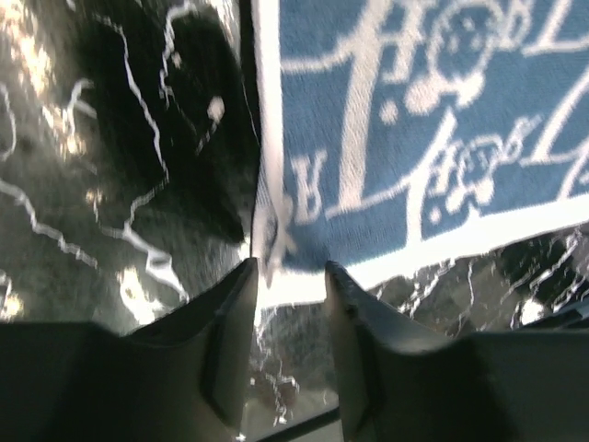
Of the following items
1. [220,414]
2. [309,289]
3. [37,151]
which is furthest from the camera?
[309,289]

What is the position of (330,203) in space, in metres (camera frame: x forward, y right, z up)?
(0.150, 0.015, 0.009)

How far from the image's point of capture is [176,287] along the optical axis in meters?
0.155

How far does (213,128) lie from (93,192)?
4.5cm

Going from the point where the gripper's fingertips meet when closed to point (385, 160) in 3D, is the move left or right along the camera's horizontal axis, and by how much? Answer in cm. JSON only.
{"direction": "right", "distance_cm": 3.8}

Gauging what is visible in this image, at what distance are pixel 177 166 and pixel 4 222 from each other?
5.6cm

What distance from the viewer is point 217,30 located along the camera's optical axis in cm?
10.2

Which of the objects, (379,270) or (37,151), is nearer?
(37,151)

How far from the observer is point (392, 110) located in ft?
0.441

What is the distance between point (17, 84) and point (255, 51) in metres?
0.065

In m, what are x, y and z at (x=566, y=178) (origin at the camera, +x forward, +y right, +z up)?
(0.197, 0.150, 0.026)

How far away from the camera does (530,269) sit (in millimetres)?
281

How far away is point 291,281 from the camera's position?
0.172m

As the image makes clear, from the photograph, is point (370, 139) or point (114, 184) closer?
point (114, 184)

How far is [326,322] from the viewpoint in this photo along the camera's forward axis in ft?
0.711

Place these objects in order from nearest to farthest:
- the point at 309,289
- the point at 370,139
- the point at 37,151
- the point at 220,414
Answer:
the point at 220,414, the point at 37,151, the point at 370,139, the point at 309,289

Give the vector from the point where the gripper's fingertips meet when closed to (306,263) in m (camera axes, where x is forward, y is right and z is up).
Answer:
(0.018, 0.007, 0.001)

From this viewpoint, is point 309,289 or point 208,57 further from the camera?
point 309,289

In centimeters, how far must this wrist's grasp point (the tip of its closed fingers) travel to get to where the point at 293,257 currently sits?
1.4

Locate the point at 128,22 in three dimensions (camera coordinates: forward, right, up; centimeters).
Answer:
(9.3, -4.4, 5.3)

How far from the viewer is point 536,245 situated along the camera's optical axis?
0.259 m

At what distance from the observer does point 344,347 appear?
99 mm

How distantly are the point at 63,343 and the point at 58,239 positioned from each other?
0.107 meters

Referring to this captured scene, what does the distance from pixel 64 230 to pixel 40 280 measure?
0.080 feet

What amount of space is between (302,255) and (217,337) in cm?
8.8

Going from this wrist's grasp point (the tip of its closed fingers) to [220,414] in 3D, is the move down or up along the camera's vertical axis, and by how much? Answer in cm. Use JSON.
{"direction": "down", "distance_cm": 2.5}

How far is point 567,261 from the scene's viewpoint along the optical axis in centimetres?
30.0
